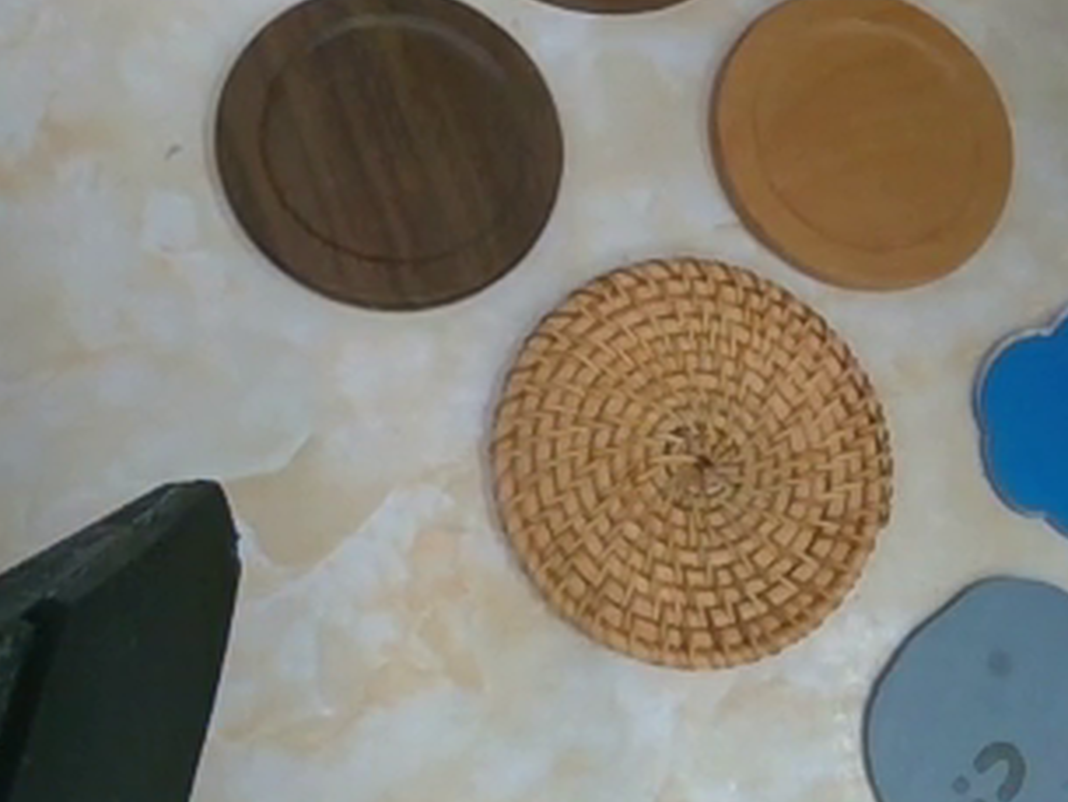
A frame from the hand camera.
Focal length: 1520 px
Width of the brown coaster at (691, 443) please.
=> approx. 10.4 cm
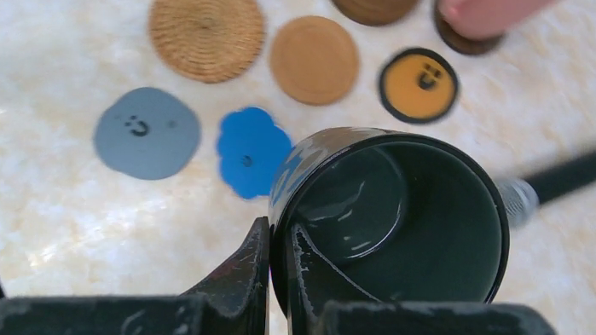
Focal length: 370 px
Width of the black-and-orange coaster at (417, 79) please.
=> approx. 8.0 cm
